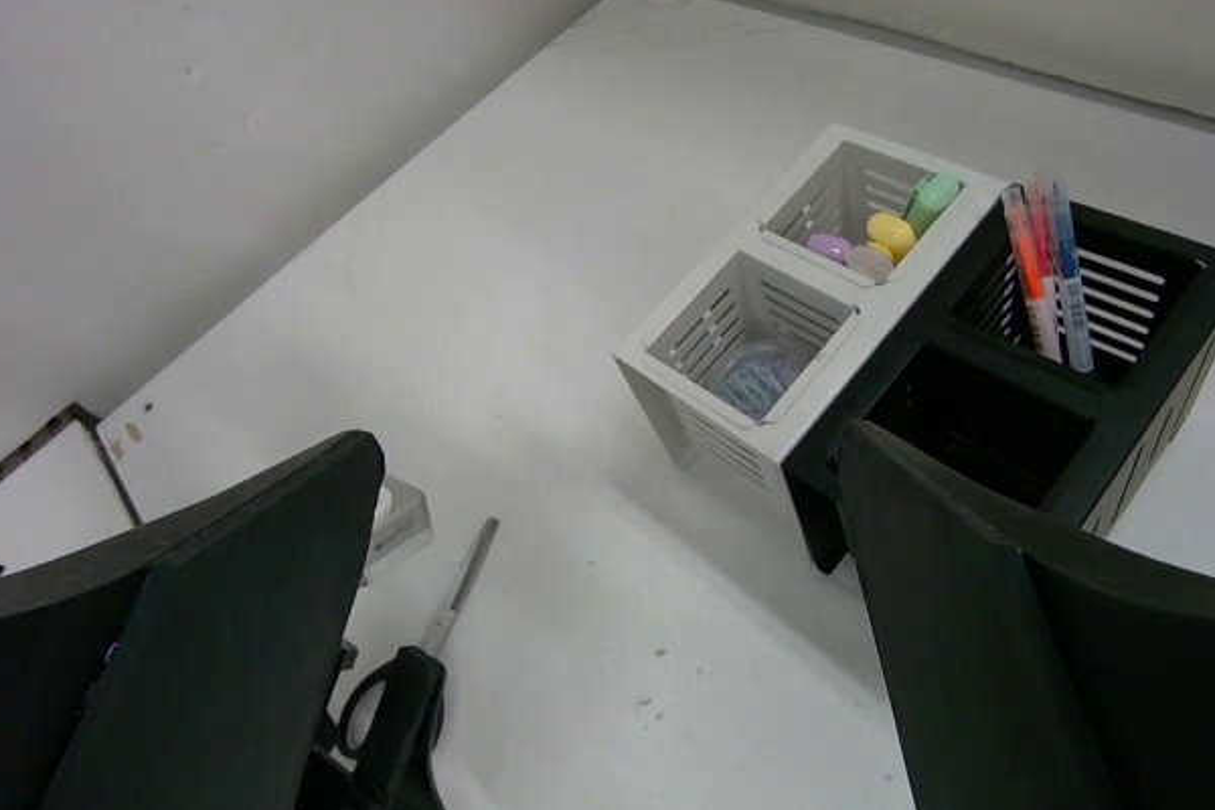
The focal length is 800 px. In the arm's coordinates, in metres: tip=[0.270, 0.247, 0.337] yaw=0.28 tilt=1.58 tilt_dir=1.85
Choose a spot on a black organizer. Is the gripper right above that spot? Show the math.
Black organizer: pixel (1066, 440)
Going straight down, the gripper lands at: (819, 791)
Offset right in the picture ~ 0.132 m
Offset up in the picture ~ 0.100 m
Picture right, in the arm's axes = (cos(yaw), sin(yaw)) = (cos(0.28), sin(0.28)) = (0.961, 0.276)
Picture up, in the arm's axes = (-sin(yaw), cos(yaw)) = (-0.276, 0.961)
Move = offset right * picture right + offset up * picture up = 0.132 * (0.961, 0.276) + 0.100 * (-0.276, 0.961) = (0.099, 0.133) m
Target = tip + move = (0.270, 0.247) + (0.099, 0.133) = (0.369, 0.380) m
Distance to move = sqrt(0.099**2 + 0.133**2) = 0.166 m
Lined up (within 0.02 m)? 0.166 >= 0.02, so no
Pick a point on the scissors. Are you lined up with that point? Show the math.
Scissors: pixel (381, 734)
Going straight down, the gripper lands at: (819, 791)
Offset right in the picture ~ -0.224 m
Offset up in the picture ~ 0.035 m
Picture right, in the arm's axes = (cos(yaw), sin(yaw)) = (cos(0.28), sin(0.28)) = (0.961, 0.276)
Picture up, in the arm's axes = (-sin(yaw), cos(yaw)) = (-0.276, 0.961)
Move = offset right * picture right + offset up * picture up = -0.224 * (0.961, 0.276) + 0.035 * (-0.276, 0.961) = (-0.225, -0.028) m
Target = tip + move = (0.270, 0.247) + (-0.225, -0.028) = (0.045, 0.219) m
Distance to move = sqrt((-0.225)**2 + (-0.028)**2) = 0.227 m
Lined up (within 0.02 m)? 0.227 >= 0.02, so no
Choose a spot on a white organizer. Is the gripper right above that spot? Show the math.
White organizer: pixel (760, 284)
Going straight down, the gripper lands at: (819, 791)
Offset right in the picture ~ 0.017 m (measured parallel to the ground, though from here the point appears left of the landing spot)
Offset up in the picture ~ 0.217 m
Picture right, in the arm's axes = (cos(yaw), sin(yaw)) = (cos(0.28), sin(0.28)) = (0.961, 0.276)
Picture up, in the arm's axes = (-sin(yaw), cos(yaw)) = (-0.276, 0.961)
Move = offset right * picture right + offset up * picture up = 0.017 * (0.961, 0.276) + 0.217 * (-0.276, 0.961) = (-0.044, 0.213) m
Target = tip + move = (0.270, 0.247) + (-0.044, 0.213) = (0.226, 0.460) m
Distance to move = sqrt((-0.044)**2 + 0.213**2) = 0.217 m
Lined up (within 0.02 m)? 0.217 >= 0.02, so no
